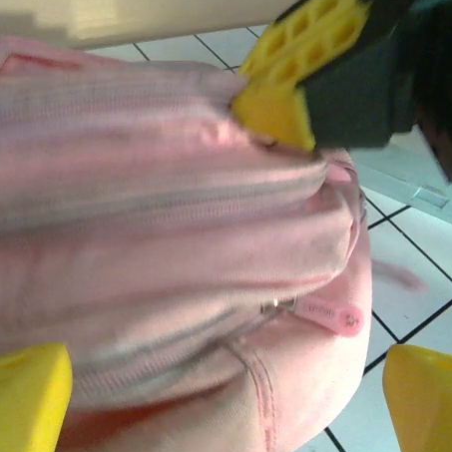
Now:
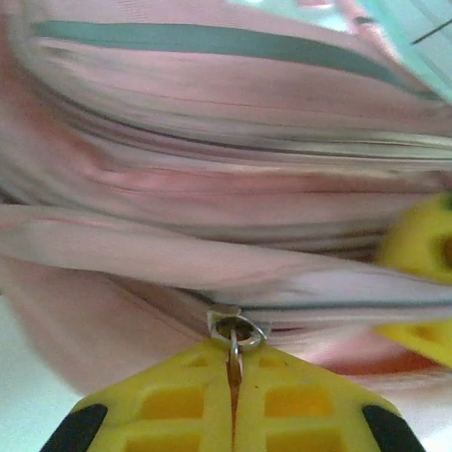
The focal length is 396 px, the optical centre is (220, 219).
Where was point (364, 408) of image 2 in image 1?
on the gripper
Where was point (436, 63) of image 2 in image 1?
out of view
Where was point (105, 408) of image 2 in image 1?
on the gripper
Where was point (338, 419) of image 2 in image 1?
on the gripper
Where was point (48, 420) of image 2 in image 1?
out of view
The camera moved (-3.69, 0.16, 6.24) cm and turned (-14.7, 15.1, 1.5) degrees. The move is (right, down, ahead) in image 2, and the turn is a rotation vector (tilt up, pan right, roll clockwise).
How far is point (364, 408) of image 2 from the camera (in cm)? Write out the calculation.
In image 1: it moves with the camera, so can't triangulate
Depth ≈ 6.3 cm
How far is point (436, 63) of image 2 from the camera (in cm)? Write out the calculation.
In image 1: out of view, so can't triangulate
Depth ≈ 48.5 cm
